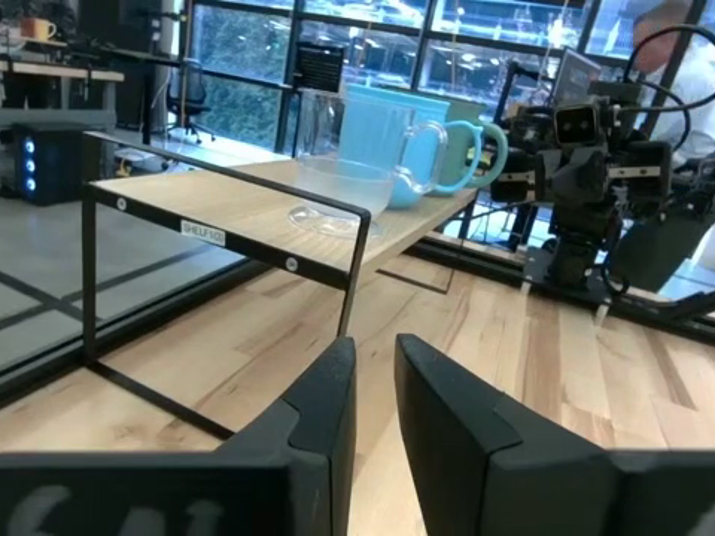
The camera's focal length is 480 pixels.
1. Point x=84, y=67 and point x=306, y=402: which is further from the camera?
point x=84, y=67
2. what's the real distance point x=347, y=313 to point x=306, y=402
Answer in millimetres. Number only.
192
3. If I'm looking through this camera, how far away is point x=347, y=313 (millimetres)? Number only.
264
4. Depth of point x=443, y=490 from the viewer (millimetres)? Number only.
76
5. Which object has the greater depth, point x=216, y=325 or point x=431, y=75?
point x=431, y=75
